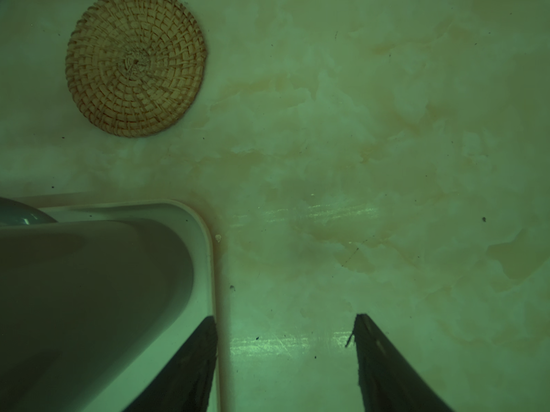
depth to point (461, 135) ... 15.7cm
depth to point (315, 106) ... 16.7cm
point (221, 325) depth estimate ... 17.2cm
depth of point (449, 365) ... 15.7cm
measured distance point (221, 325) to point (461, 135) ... 21.4cm
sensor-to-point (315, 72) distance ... 16.7cm
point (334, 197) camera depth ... 16.5cm
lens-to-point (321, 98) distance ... 16.7cm
